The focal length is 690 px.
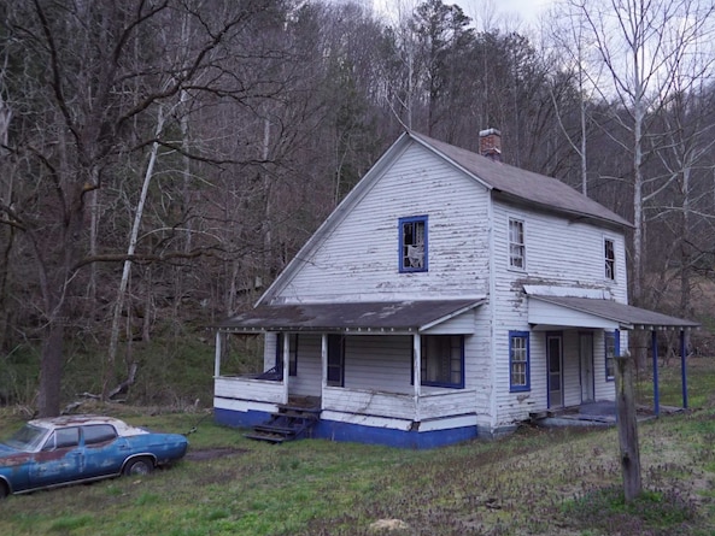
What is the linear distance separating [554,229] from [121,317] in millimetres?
17213

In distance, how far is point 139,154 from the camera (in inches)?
1036

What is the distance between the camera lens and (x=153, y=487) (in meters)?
11.5

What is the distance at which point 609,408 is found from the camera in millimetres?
20261

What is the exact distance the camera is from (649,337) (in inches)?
1469

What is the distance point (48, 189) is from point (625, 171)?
32.4m

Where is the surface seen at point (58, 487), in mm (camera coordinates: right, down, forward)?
(-5114, 3750, 11622)

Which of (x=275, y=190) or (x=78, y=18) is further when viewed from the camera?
(x=275, y=190)

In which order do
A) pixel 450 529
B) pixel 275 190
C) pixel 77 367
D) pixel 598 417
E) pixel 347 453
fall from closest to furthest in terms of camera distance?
1. pixel 450 529
2. pixel 347 453
3. pixel 598 417
4. pixel 77 367
5. pixel 275 190

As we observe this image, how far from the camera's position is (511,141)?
4000 cm

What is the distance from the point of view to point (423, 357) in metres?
19.0

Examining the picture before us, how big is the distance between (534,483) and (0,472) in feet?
26.8

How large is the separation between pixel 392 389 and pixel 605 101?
23.2 metres

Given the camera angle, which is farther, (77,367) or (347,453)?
(77,367)

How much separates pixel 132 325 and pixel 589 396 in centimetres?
1677

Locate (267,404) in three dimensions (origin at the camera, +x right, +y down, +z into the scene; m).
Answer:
(-2.51, 3.76, 19.05)

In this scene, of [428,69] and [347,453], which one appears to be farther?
[428,69]

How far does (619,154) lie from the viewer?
138ft

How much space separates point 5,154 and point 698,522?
22325 millimetres

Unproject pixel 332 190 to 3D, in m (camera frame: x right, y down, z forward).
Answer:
(-1.29, -3.89, 34.42)

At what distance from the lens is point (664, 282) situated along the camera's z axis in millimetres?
36301

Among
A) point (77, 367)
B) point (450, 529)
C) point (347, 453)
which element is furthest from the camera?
point (77, 367)

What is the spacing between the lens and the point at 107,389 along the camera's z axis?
22921 mm
